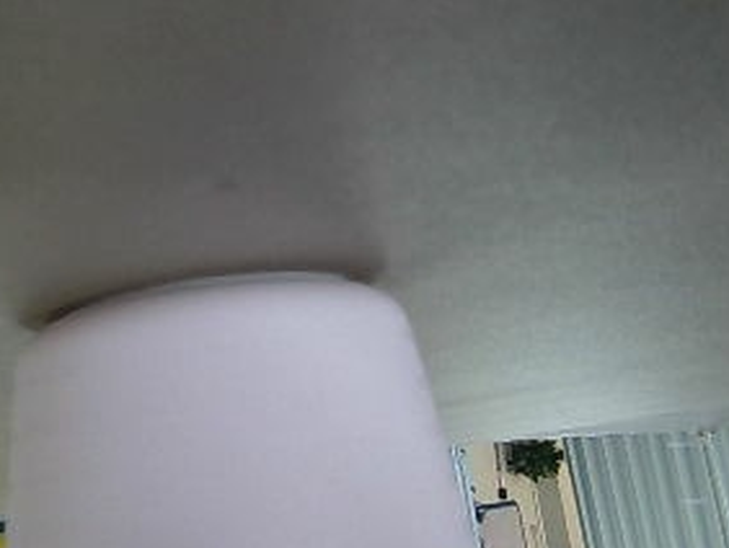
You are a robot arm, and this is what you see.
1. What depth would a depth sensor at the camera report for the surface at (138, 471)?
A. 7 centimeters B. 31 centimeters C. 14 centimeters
C.
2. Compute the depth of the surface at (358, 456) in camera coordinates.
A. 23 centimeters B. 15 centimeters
B.
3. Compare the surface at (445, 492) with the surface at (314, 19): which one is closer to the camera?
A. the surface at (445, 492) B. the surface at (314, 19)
B.
